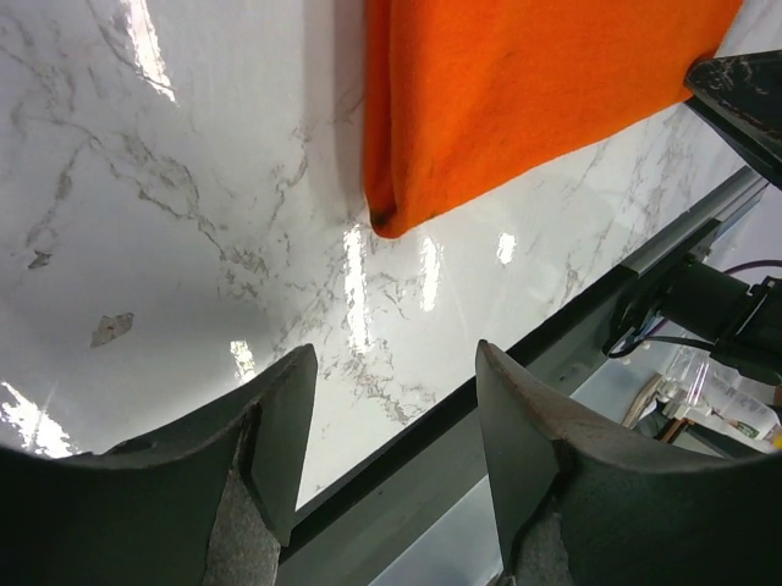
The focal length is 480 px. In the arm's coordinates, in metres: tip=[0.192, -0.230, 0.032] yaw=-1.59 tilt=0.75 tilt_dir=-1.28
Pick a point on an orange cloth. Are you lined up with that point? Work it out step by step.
Orange cloth: at (486, 88)
Where the gripper would land if lowered straight down: (339, 311)
Gap right in the picture ≈ 0.045 m
Gap up in the picture ≈ 0.069 m
Picture right, in the arm's axes = (cos(yaw), sin(yaw)) = (cos(-1.59), sin(-1.59)) = (-0.019, -1.000)
Picture up, in the arm's axes = (-sin(yaw), cos(yaw)) = (1.000, -0.019)
Move = gap right * picture right + gap up * picture up = 0.045 * (-0.019, -1.000) + 0.069 * (1.000, -0.019) = (0.068, -0.046) m
Target = tip + move = (0.192, -0.230) + (0.068, -0.046) = (0.260, -0.276) m
Distance to move = sqrt(0.068^2 + (-0.046)^2) = 0.082 m
Lined up (within 0.02 m)? 0.082 >= 0.02, so no
